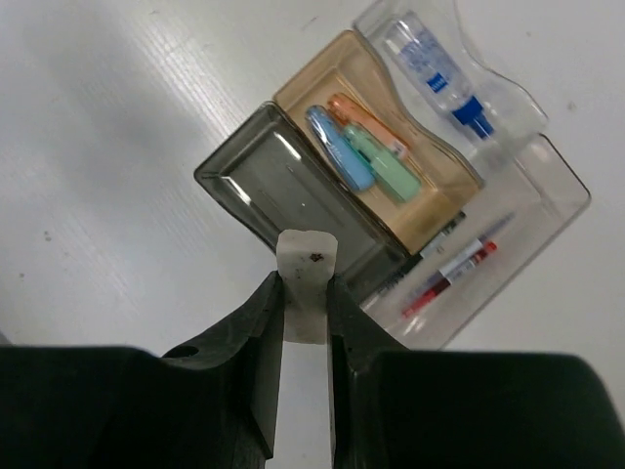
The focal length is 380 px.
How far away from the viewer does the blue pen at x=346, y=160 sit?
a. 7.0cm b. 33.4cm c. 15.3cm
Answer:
b. 33.4cm
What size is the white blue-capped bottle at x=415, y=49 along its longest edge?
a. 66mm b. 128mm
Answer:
b. 128mm
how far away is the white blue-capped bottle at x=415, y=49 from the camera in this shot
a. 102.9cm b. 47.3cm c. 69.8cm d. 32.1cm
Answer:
d. 32.1cm
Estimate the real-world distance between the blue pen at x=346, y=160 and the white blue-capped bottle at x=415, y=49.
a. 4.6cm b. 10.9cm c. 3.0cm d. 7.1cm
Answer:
b. 10.9cm
